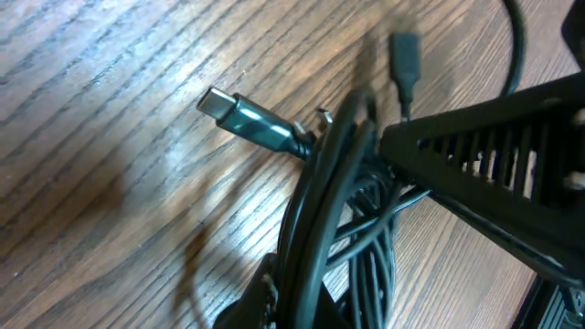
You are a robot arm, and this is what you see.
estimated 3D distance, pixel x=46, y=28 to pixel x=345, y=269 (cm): 17
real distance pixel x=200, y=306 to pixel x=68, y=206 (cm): 7
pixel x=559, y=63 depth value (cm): 31
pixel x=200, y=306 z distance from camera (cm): 13
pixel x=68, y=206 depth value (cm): 10
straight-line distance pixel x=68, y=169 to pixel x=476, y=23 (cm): 27
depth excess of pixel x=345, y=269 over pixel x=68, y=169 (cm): 8
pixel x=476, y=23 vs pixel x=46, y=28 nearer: pixel x=46, y=28
